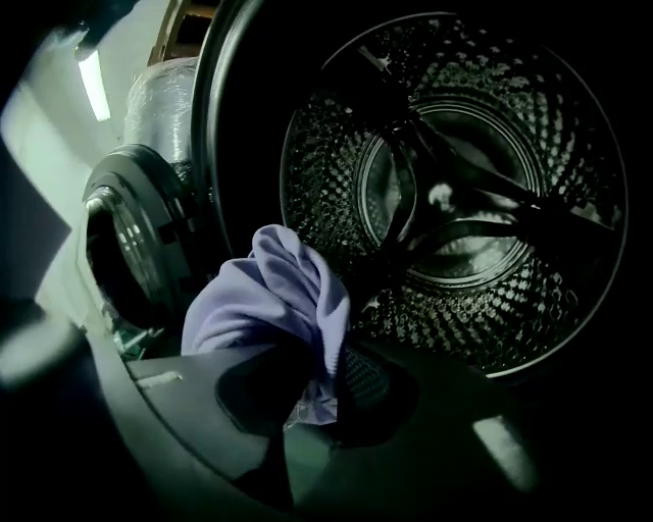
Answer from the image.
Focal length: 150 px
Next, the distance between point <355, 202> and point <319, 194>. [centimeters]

~16 centimeters

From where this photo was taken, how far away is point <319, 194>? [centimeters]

~38 centimeters

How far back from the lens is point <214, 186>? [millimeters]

~135 millimeters

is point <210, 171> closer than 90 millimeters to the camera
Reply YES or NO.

NO

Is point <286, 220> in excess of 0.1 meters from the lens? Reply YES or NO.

YES

